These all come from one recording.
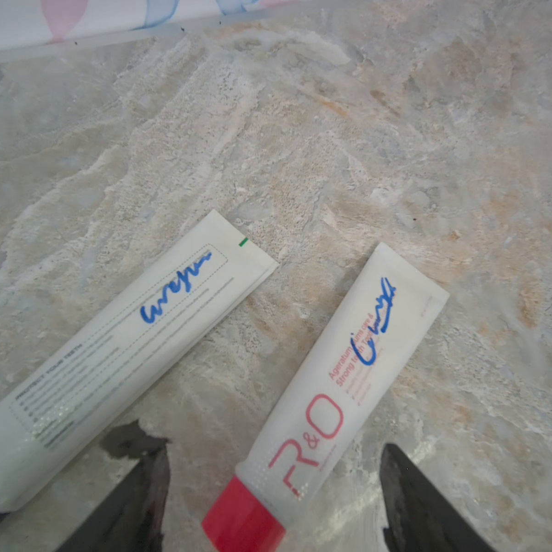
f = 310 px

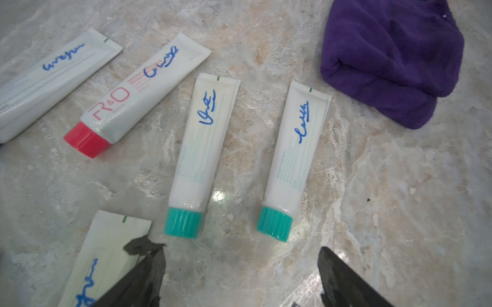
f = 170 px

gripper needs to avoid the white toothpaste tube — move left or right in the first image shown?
left
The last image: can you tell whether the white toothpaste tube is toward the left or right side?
left
